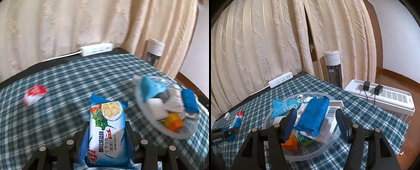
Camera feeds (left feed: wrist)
Operator: Tell me how far into the scene the point at (132, 156) sits, measured from the camera.
Robot: about 0.061 m
Operator: Guess how far the red packet at pixel (34, 96) is from the lens.
Robot: about 0.205 m
Operator: Where along the depth axis is the blue soda biscuit pack at pixel (107, 134), counting from the camera?
Robot: about 0.093 m
Operator: Answer this for the image: the point at (149, 83) closer to the camera than the point at (140, 137)? Write 1 for yes and 0 for no.
Robot: 0
Operator: depth of the point at (161, 49)
Robot: about 0.544 m
Operator: What's the distance to the point at (178, 141) from the camera position?
Robot: about 0.155 m
Operator: Figure out whether the point at (69, 60) or the point at (97, 78) is nearer the camera.
Robot: the point at (97, 78)
